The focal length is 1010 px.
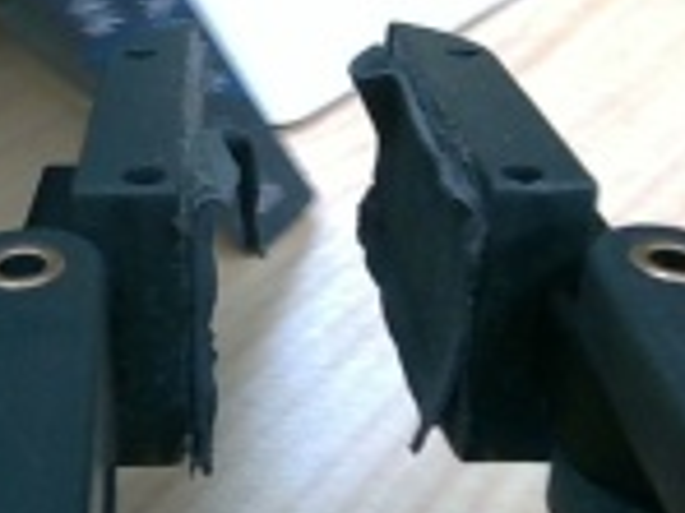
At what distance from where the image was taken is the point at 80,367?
0.064 m

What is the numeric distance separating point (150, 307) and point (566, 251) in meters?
0.034

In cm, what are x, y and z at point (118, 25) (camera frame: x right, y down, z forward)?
(-2.3, -2.4, 10.1)

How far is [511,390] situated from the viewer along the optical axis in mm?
90

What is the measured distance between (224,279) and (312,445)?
32 mm

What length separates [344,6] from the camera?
0.202 m

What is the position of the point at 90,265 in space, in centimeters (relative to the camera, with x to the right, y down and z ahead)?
(-1.9, 0.1, 7.4)

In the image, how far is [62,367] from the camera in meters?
0.064

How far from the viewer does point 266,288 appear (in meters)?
0.167

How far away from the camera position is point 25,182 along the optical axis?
177 mm

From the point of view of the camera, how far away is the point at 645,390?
0.069 metres

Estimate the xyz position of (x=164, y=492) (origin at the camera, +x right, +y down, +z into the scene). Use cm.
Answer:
(-2.6, 3.4, 14.8)

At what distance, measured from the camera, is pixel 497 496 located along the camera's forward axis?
5.89 inches

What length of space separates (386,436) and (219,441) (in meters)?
0.025

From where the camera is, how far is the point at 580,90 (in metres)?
0.194
